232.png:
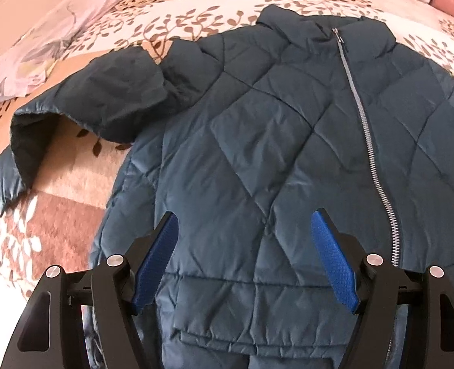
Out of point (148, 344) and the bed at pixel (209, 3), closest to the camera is point (148, 344).
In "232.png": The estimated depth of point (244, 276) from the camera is 165 millimetres.
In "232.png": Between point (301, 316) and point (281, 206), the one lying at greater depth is point (281, 206).
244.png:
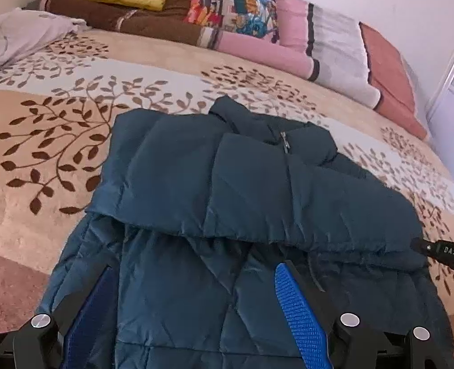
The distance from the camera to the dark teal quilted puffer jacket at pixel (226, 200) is 270 millimetres.
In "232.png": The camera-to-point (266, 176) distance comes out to 194 millimetres.
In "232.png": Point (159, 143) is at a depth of 228 millimetres.
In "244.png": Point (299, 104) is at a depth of 715 millimetres.
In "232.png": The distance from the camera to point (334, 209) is 169 millimetres.
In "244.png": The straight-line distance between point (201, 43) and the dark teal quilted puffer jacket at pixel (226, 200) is 792 millimetres.
